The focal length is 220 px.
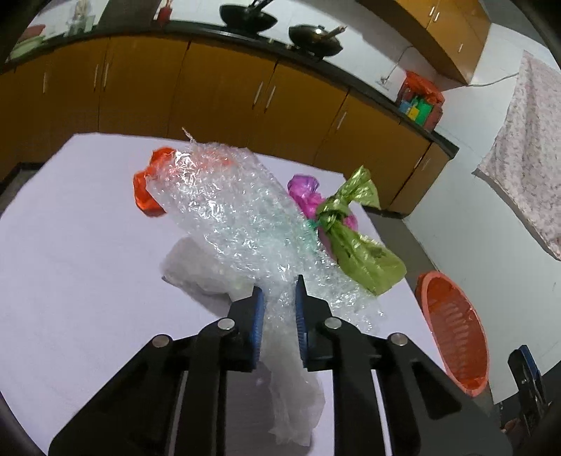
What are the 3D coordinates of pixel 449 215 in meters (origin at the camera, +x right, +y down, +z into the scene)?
(1.331, -0.087, 1.300)

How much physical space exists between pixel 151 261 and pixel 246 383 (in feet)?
0.434

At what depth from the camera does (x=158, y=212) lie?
21.3 cm

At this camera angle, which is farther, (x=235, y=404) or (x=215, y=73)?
(x=215, y=73)

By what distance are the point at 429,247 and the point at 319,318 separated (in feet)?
6.032

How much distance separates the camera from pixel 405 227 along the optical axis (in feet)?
5.373

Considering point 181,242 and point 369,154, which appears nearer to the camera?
point 181,242

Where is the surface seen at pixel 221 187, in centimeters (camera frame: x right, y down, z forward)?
(-3.5, -2.3, 12.5)

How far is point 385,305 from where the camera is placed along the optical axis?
0.759ft

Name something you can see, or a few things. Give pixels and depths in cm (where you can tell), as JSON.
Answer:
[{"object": "bubble wrap", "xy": [242, 224], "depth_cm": 12.4}, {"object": "orange bag", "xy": [146, 196]}, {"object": "green bag", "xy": [361, 255], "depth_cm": 18.8}, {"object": "pink bag", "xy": [304, 194], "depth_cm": 23.9}, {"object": "lilac table", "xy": [69, 266]}]

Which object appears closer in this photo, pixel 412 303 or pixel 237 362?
pixel 237 362

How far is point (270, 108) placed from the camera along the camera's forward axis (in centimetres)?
85.1

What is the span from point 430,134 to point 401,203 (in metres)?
0.617

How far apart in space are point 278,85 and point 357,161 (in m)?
0.644

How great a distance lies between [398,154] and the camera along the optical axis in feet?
3.855

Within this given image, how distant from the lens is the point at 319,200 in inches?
9.83

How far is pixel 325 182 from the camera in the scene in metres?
0.403

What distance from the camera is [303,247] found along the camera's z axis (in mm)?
143
